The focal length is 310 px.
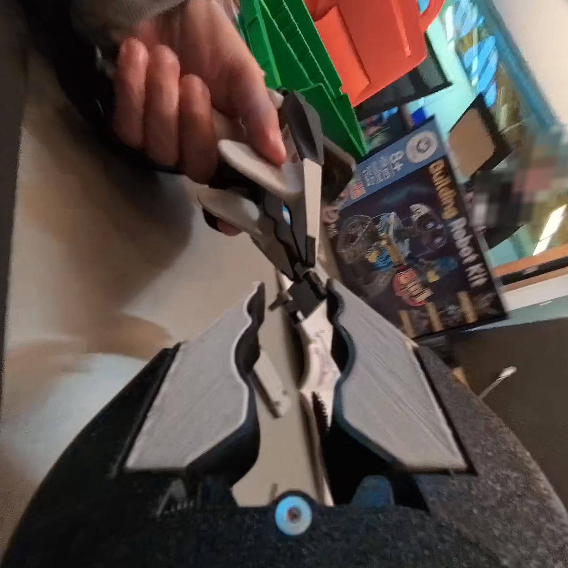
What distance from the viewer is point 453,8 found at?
5.053 meters

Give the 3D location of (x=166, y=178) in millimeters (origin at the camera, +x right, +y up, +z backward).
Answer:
(-91, 81, -259)

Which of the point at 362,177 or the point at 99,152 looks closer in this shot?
the point at 99,152

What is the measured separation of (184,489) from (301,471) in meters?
0.238

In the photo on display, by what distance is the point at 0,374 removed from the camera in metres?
0.117

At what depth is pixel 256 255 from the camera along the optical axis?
338mm

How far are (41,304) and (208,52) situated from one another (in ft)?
0.546

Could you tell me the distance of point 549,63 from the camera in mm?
3712

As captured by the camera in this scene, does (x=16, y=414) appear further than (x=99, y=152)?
No

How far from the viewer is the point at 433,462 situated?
5.8cm

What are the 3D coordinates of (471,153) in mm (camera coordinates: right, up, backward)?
(1125, 768, -1906)

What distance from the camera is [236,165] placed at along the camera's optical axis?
16.8 cm

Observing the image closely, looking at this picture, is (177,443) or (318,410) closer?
(177,443)

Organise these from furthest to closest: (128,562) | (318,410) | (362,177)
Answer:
(362,177)
(318,410)
(128,562)

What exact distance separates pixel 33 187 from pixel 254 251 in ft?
0.637

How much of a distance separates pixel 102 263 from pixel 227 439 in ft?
0.510

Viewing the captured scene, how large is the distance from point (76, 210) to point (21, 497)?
140 millimetres

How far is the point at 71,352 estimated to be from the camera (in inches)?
5.94

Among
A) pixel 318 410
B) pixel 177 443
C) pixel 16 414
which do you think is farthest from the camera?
pixel 318 410

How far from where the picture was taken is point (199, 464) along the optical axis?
6.1 centimetres

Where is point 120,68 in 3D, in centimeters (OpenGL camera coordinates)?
(-8.3, 10.9, -17.7)

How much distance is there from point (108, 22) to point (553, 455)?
23.89 inches

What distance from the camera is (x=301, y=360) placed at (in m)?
0.336
